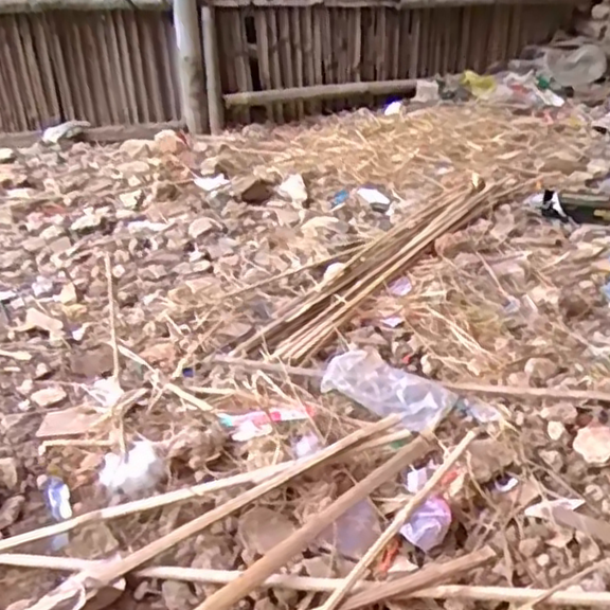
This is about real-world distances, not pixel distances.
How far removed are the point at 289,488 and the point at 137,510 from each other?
217mm

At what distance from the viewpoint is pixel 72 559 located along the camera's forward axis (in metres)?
0.96

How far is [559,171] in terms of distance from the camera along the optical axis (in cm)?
199.3

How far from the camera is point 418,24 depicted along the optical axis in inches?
96.24

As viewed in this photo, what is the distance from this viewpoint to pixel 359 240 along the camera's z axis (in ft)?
5.47

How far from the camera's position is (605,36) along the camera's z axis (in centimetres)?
254.2

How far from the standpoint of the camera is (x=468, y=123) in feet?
7.53

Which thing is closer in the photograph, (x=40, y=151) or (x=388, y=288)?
(x=388, y=288)

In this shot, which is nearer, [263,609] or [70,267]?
[263,609]

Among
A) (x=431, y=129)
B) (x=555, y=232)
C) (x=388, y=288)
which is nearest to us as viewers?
(x=388, y=288)

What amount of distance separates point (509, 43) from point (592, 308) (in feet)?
4.93

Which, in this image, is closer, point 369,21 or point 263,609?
point 263,609

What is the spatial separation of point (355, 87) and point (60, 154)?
993 millimetres

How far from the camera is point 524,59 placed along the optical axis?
2603mm

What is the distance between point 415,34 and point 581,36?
0.65 metres

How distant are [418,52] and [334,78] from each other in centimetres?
31.2

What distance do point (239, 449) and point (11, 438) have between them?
37.6cm

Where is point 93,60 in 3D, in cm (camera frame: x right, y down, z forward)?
(-74.7, -86.3, 253.7)

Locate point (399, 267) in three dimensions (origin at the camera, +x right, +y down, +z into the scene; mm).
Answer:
(202, -80, 1547)

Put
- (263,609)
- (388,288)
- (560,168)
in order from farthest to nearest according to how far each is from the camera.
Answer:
(560,168) → (388,288) → (263,609)

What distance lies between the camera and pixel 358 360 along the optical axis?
1235 mm

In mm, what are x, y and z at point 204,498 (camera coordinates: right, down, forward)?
(-142, 274, 1028)

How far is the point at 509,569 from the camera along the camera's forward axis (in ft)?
3.18
